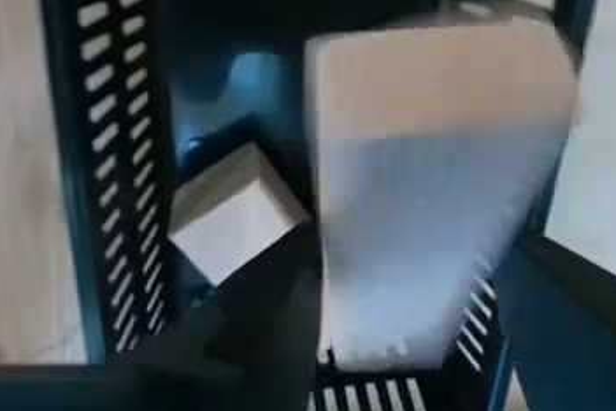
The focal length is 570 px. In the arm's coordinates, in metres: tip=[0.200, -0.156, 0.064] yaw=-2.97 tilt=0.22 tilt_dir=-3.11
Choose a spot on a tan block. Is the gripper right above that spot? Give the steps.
Tan block: at (432, 181)
Going straight down, the gripper lands at: (414, 250)
Offset right in the image ≈ -0.007 m, after correcting for the viewing angle (in raw pixels, the point is right of the landing spot)
Offset up in the image ≈ 0.026 m
Image right, in the arm's axes = (cos(yaw), sin(yaw)) = (cos(-2.97), sin(-2.97)) = (-0.985, -0.171)
Image up, in the arm's axes = (-sin(yaw), cos(yaw)) = (0.171, -0.985)
Move = offset right × image right + offset up × image up = -0.007 × (-0.985, -0.171) + 0.026 × (0.171, -0.985) = (0.011, -0.024) m
New position = tip + move = (0.200, -0.156) + (0.011, -0.024) = (0.211, -0.180) m
Distance to move = √(0.011² + (-0.024)²) = 0.026 m
Lined up (within 0.02 m)? 0.026 ≥ 0.02, so no
